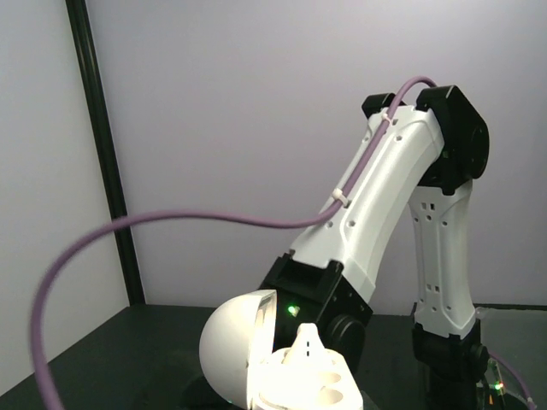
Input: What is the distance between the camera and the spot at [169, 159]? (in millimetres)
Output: It's 915 millimetres away.
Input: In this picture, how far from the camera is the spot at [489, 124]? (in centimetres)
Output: The spot at [489, 124] sits about 68.2 centimetres away.
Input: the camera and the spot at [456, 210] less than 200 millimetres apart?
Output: no
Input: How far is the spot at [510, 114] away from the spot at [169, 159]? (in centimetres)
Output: Best guess: 74.1 centimetres.
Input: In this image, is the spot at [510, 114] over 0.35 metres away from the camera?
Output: yes
